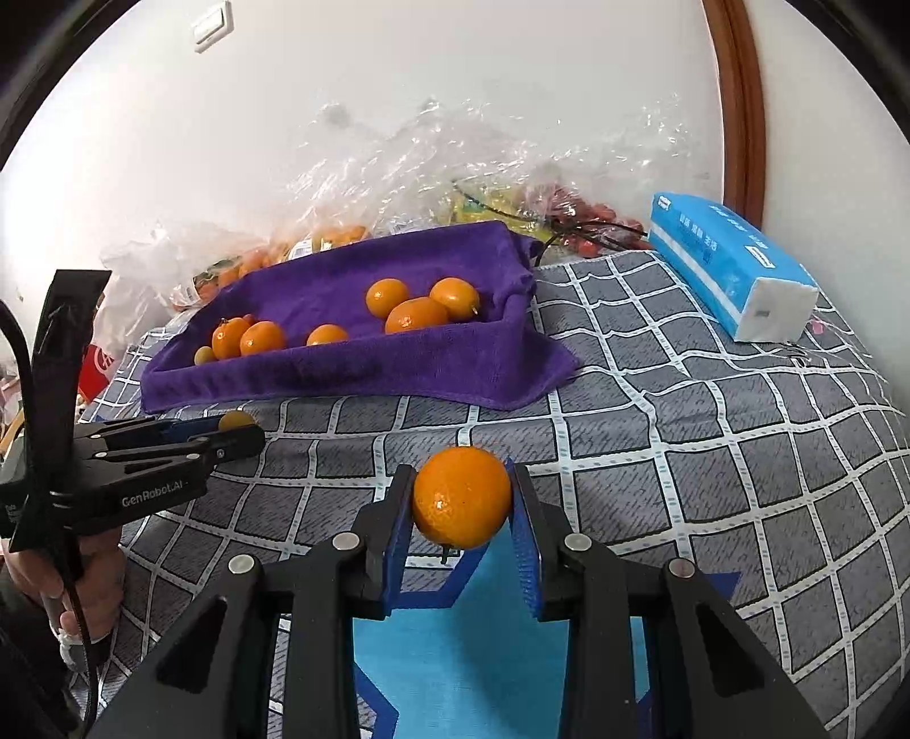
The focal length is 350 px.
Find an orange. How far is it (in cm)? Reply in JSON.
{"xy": [462, 491], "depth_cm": 9.6}
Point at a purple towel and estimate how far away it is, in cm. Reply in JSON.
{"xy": [497, 362], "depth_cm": 18.1}
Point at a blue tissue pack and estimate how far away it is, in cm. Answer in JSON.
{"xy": [750, 270], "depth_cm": 15.7}
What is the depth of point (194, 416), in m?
0.223
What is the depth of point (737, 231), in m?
0.187
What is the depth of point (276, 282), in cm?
37.1
